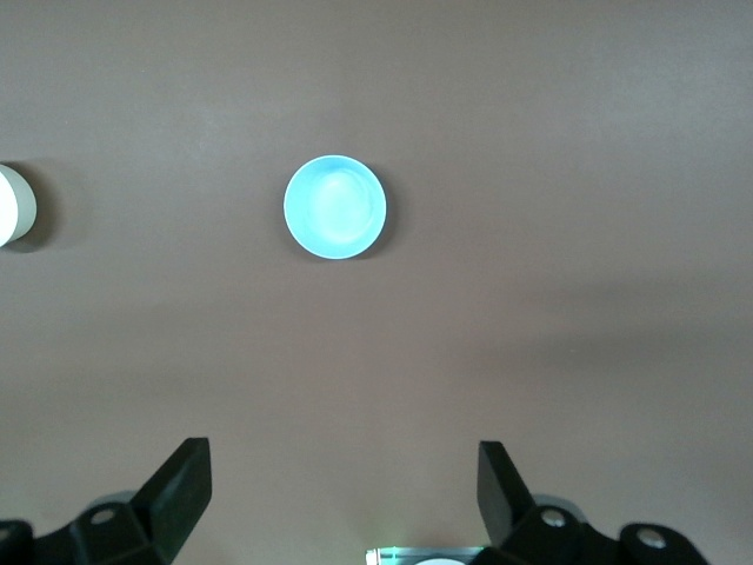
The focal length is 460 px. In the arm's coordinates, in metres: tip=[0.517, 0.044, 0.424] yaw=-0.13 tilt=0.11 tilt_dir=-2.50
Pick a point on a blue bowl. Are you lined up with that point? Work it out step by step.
Blue bowl: pixel (335, 203)
Where the gripper would land: (392, 268)
Offset right in the picture ≈ -0.069 m
Offset up in the picture ≈ 0.083 m
Picture right, in the arm's axes = (cos(yaw), sin(yaw)) = (cos(-0.13), sin(-0.13)) = (0.992, -0.130)
Picture up, in the arm's axes = (-sin(yaw), cos(yaw)) = (0.130, 0.992)
Move = offset right × picture right + offset up × picture up = -0.069 × (0.992, -0.130) + 0.083 × (0.130, 0.992) = (-0.058, 0.091) m
New position = tip + move = (0.517, 0.044) + (-0.058, 0.091) = (0.459, 0.135) m
Distance to move = √((-0.058)² + 0.091²) = 0.108 m
Lined up (within 0.02 m)? 0.108 ≥ 0.02, so no
